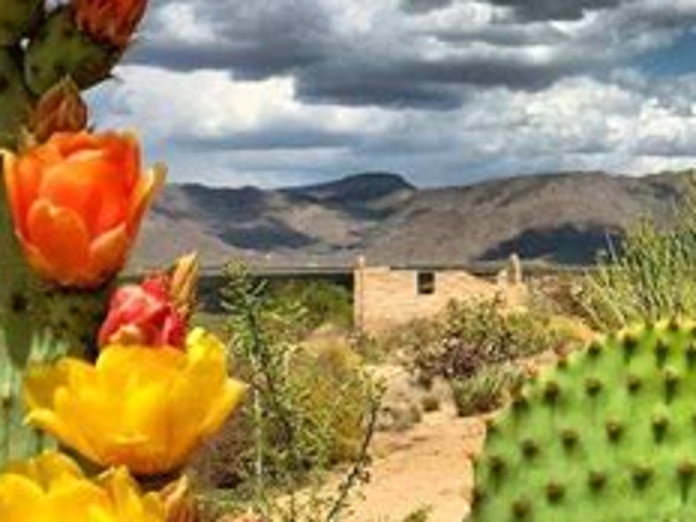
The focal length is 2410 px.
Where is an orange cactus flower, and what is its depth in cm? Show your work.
Pixel: (79, 205)
Edge pixels: (61, 283), (94, 133)
Size in pixels = √((94 - 61)² + (283 - 133)²) = 154 px
Real size ≈ 5.4 cm
Distance from the camera = focal length · real size / size in pixels = 2410 · 5.4 / 154 = 84.5 cm
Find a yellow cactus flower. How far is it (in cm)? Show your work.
Pixel: (136, 403)
Edge pixels: (28, 412), (244, 391)
Size in pixels = √((244 - 28)² + (412 - 391)²) = 217 px
Real size ≈ 7.4 cm
Distance from the camera = focal length · real size / size in pixels = 2410 · 7.4 / 217 = 82.2 cm
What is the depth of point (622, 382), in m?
1.060
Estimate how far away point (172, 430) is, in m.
0.828
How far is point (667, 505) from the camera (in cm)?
103.9
